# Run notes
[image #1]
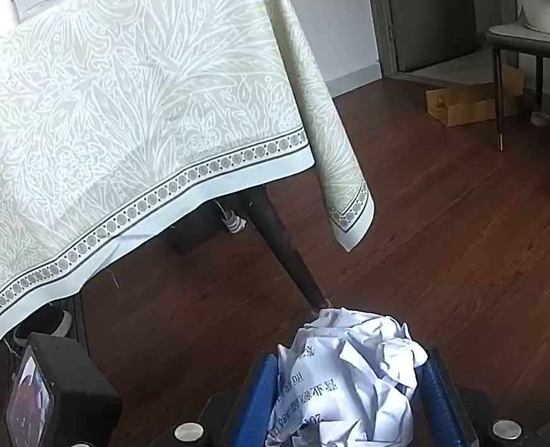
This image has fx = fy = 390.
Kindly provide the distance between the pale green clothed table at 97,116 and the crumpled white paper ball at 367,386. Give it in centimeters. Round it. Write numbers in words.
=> thirty-six centimetres
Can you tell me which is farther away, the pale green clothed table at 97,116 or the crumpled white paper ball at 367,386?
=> the pale green clothed table
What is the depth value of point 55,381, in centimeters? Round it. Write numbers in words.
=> thirteen centimetres
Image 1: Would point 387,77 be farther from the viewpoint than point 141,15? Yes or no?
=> yes
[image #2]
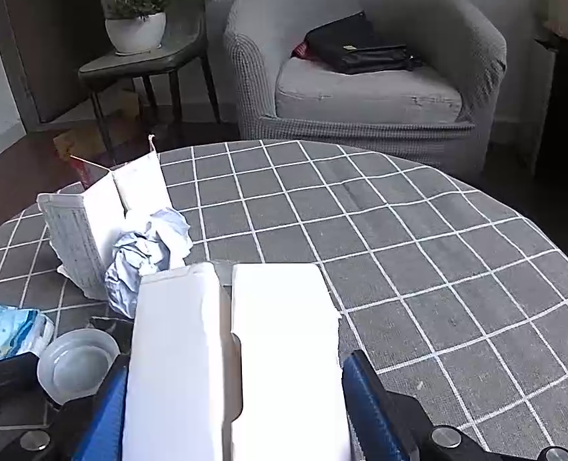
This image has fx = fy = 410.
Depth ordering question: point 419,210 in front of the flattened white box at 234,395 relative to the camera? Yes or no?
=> no
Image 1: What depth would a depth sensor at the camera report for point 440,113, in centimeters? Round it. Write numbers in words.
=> one hundred forty-four centimetres
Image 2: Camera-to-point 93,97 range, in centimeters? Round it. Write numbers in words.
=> one hundred thirty-two centimetres
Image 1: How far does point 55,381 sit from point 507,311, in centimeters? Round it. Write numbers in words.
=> eighty centimetres
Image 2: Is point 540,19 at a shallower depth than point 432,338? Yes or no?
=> no
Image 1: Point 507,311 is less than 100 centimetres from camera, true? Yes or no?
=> yes
